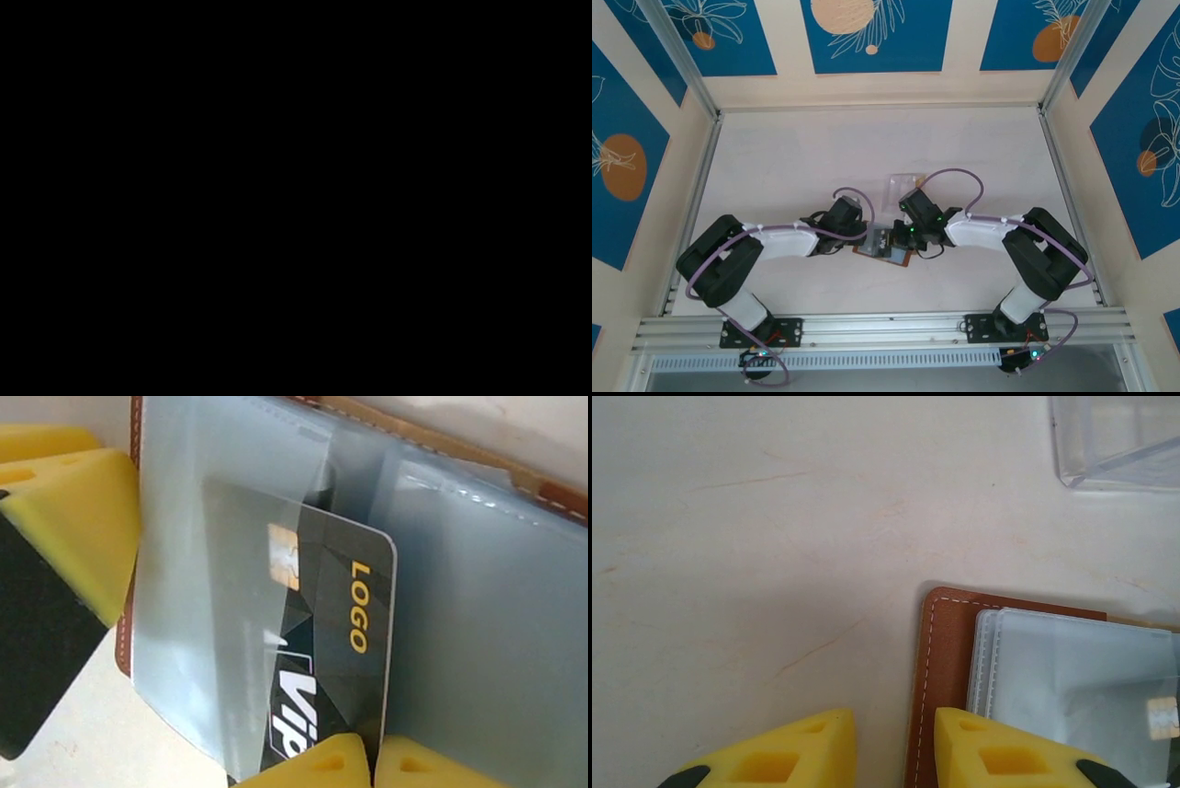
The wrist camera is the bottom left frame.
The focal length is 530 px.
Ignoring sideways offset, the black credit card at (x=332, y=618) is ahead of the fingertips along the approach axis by 0.013 metres.
